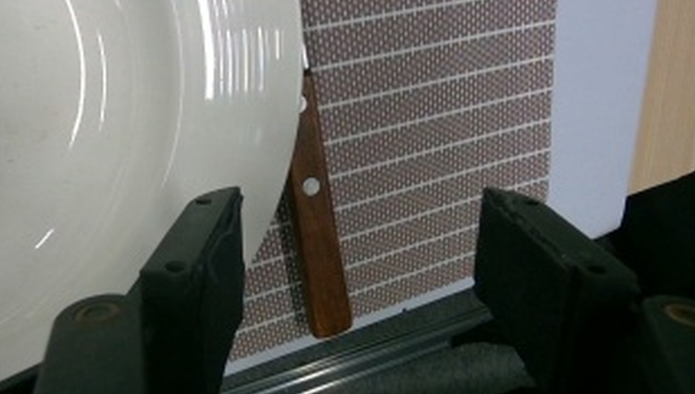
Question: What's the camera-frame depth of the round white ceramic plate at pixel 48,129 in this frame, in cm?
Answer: 12.4 cm.

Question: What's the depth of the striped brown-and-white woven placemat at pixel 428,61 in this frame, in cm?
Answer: 17.3 cm.

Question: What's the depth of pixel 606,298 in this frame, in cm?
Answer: 7.4 cm.

